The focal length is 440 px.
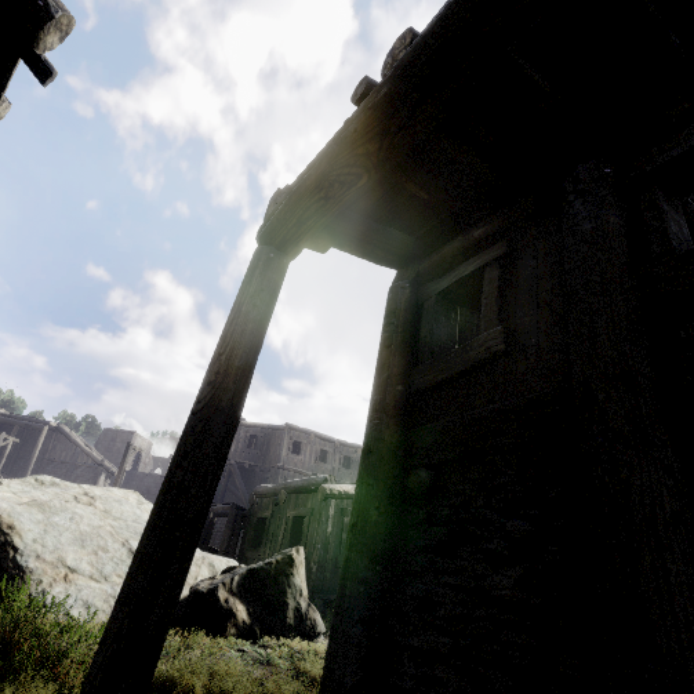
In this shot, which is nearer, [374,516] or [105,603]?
[374,516]

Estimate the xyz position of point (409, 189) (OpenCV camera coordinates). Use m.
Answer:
(0.68, -1.76, 4.84)

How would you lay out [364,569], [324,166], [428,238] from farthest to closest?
[428,238]
[364,569]
[324,166]

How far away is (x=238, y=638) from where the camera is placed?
7377 mm

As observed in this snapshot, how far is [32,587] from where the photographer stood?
6470mm

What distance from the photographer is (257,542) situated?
15074 mm

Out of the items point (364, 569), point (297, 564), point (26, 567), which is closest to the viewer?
point (364, 569)

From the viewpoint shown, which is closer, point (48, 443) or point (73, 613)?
point (73, 613)

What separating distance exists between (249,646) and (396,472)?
427 centimetres

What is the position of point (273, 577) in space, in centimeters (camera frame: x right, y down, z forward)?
(-132, 404, 804)

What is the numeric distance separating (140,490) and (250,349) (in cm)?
5569

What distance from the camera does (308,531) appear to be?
41.8 ft

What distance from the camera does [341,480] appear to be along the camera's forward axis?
3190cm

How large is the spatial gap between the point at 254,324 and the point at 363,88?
2.37 metres

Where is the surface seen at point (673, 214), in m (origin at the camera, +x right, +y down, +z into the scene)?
(2.58, -1.07, 3.63)

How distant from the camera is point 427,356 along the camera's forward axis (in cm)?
514

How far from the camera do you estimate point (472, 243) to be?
5.32m

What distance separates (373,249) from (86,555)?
22.8ft

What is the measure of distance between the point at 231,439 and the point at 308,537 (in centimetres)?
963

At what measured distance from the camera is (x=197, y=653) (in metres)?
5.62

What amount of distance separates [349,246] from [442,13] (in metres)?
3.07

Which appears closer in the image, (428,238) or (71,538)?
(428,238)

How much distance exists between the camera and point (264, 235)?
477 cm
